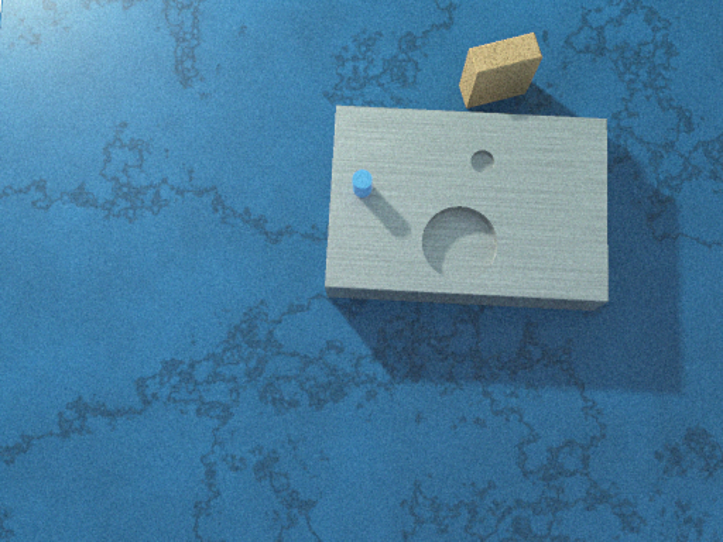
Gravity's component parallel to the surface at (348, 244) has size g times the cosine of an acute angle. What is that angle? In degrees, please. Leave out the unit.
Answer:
90
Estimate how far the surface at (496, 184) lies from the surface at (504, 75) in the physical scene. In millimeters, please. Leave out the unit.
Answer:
69
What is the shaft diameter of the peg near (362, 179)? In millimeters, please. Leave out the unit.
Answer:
12
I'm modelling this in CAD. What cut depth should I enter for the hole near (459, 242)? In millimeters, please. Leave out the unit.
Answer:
10
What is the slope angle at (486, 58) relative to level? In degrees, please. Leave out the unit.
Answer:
0
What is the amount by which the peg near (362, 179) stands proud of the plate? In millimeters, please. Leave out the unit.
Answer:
18
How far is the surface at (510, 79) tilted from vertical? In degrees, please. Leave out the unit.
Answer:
0
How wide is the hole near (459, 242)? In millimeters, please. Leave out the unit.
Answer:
46
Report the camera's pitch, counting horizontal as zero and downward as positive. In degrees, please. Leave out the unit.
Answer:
79
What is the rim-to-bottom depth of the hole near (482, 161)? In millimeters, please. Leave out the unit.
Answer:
6
